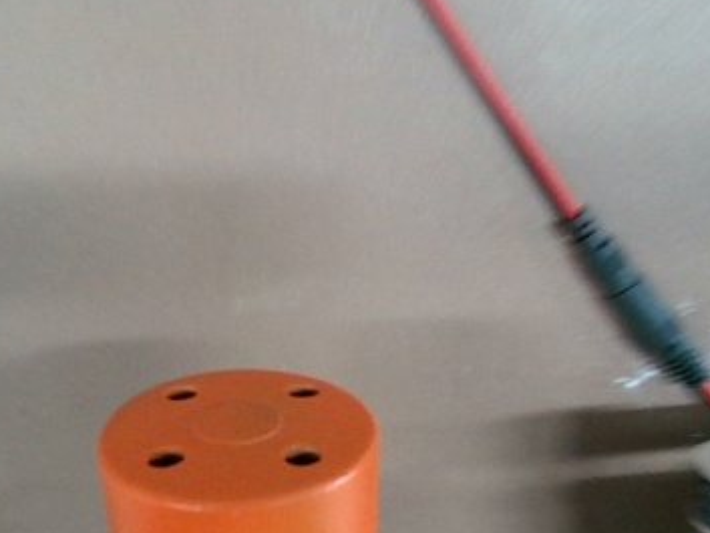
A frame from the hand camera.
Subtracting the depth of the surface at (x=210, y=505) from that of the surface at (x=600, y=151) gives 10.4 cm.
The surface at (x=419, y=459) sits 21.8 cm from the camera.
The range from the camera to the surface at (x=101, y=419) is 20.7 cm.
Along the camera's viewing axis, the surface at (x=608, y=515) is 22.7 cm out.
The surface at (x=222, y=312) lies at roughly 20.5 cm from the camera.
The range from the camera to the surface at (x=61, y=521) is 21.2 cm.
